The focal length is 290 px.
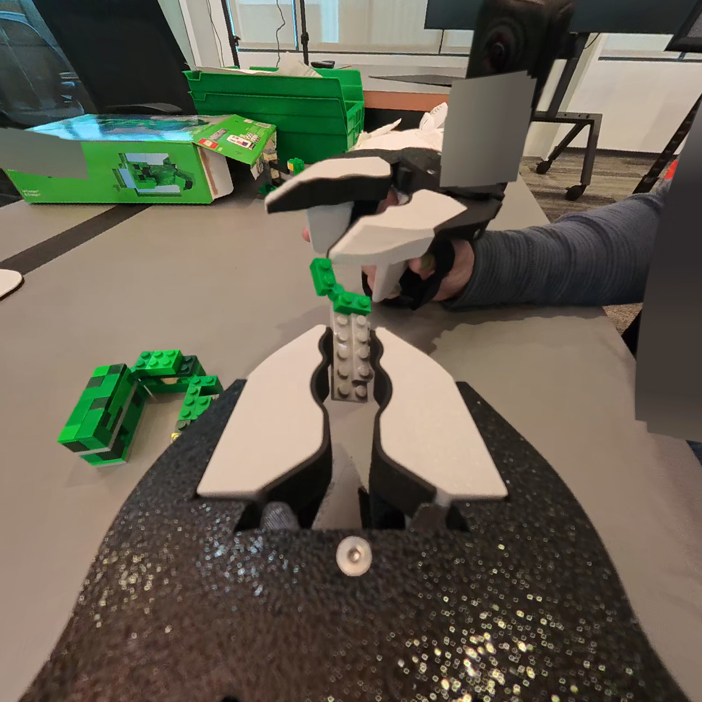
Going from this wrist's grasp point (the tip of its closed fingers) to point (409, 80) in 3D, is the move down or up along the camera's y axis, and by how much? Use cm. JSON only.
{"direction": "up", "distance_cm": 80.4}

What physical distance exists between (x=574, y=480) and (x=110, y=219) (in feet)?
1.847

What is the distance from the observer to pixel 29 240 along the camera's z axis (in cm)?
35.0

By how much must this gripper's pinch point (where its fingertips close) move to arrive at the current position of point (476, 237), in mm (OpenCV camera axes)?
(76, -60, 35)

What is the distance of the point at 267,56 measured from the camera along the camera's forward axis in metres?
3.297

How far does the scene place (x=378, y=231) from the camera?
0.454 ft

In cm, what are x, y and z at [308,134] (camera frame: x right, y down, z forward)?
(-7.9, -39.9, 54.3)

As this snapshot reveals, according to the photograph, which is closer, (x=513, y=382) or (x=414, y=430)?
(x=414, y=430)

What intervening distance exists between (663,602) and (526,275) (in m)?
0.212

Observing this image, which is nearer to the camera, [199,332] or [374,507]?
[374,507]

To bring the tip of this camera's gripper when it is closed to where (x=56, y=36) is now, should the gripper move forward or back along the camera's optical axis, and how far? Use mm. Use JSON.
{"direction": "forward", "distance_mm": 699}

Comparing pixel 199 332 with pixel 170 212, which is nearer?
pixel 199 332

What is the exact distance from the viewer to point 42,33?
2392mm

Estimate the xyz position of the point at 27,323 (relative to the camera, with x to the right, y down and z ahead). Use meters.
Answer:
(-0.273, -0.023, 0.248)

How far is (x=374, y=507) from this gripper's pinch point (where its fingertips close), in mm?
92

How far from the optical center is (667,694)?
0.040m

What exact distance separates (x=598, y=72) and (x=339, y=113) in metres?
3.983

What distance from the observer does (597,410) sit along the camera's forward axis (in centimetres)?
19.8

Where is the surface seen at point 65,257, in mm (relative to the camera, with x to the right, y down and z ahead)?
(-314, -103, 324)

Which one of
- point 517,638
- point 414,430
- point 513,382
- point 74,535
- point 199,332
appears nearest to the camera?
point 517,638

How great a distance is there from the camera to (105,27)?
943mm

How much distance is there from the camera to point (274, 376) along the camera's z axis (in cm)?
9.7

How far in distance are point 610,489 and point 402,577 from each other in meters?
0.182

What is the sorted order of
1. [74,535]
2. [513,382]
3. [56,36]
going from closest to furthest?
[74,535] → [513,382] → [56,36]

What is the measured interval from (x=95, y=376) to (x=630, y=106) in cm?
469.0

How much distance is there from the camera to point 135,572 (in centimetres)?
5.1

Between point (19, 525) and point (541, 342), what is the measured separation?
349 mm
